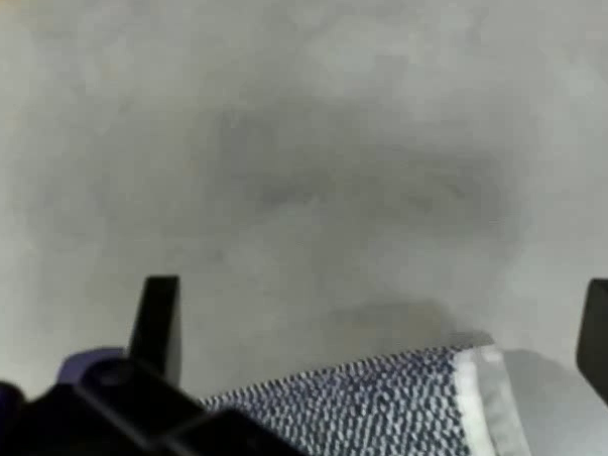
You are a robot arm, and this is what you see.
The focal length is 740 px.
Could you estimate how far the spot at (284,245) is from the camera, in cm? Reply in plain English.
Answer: From the viewpoint of this photo, the spot at (284,245) is 30.3 cm away.
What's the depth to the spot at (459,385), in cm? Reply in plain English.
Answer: The distance from the camera to the spot at (459,385) is 24.2 cm.
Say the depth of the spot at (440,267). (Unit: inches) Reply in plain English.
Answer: Relative to the camera, the spot at (440,267) sits at a depth of 11.5 in.
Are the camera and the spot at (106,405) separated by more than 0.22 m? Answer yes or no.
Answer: No.
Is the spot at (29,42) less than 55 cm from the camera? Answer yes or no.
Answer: Yes.
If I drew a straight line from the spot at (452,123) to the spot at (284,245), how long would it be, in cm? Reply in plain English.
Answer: The direct distance between the spot at (452,123) and the spot at (284,245) works out to 8.2 cm.
